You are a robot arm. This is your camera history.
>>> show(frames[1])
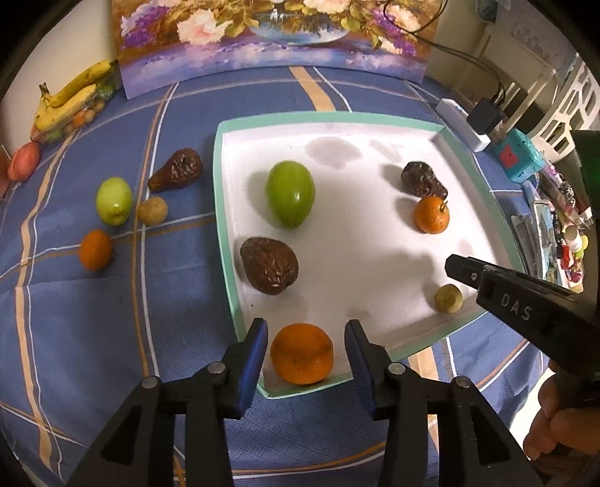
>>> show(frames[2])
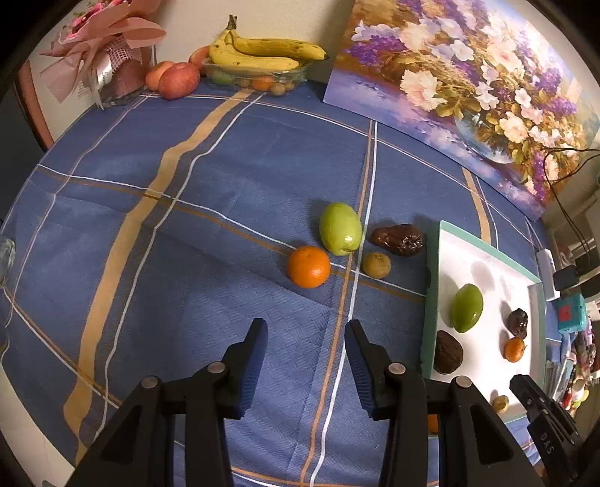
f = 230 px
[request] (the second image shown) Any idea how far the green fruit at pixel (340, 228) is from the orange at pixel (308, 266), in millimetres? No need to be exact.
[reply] The distance is about 44 millimetres.
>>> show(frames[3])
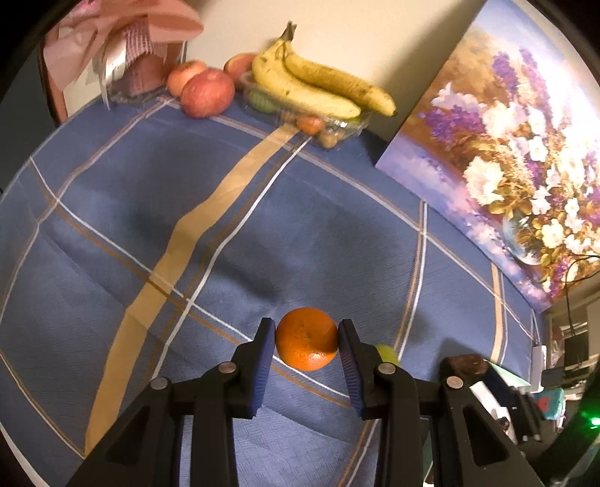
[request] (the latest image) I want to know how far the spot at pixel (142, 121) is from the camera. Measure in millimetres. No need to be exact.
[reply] 220 millimetres from the camera.
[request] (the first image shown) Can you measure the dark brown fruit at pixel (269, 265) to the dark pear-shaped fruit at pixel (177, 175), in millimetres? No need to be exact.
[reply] About 119 millimetres.
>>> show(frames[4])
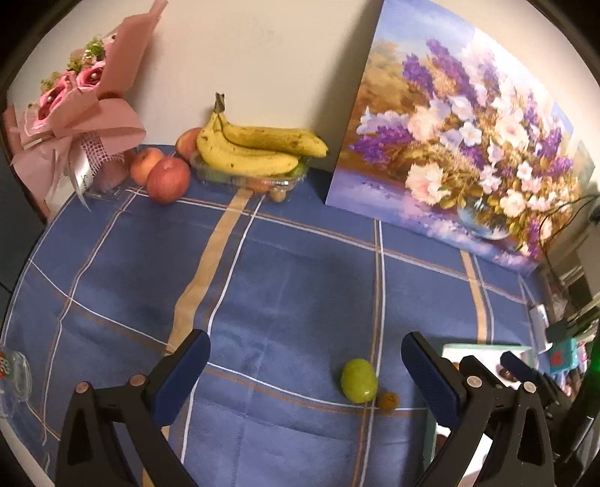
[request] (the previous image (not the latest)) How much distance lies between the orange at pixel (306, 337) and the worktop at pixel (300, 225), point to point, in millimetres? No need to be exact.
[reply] Roughly 136 millimetres.
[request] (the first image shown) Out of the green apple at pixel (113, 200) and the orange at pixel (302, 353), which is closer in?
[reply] The orange, I think.
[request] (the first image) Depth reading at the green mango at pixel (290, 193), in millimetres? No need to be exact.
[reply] The depth is 154 millimetres.
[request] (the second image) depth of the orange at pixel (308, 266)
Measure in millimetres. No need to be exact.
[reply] Its depth is about 179 millimetres.
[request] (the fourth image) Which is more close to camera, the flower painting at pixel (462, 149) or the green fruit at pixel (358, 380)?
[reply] I'd say the green fruit.
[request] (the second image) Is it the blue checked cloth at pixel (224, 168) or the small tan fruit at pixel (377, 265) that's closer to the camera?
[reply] The small tan fruit is nearer.
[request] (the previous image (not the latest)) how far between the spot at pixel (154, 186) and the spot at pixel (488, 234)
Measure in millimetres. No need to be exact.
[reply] Looks like 482 millimetres.
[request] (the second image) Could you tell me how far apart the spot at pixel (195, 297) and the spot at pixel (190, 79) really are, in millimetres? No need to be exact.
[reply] Just about 360 millimetres.
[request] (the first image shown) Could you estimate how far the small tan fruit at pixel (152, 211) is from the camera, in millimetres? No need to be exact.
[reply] Looks like 151 millimetres.
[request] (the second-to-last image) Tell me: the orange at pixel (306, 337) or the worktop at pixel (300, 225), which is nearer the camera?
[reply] Closer: the orange
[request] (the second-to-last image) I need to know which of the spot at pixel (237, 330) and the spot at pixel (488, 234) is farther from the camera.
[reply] The spot at pixel (488, 234) is further away.
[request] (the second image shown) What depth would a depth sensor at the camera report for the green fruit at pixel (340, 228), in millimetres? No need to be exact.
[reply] 191 millimetres.
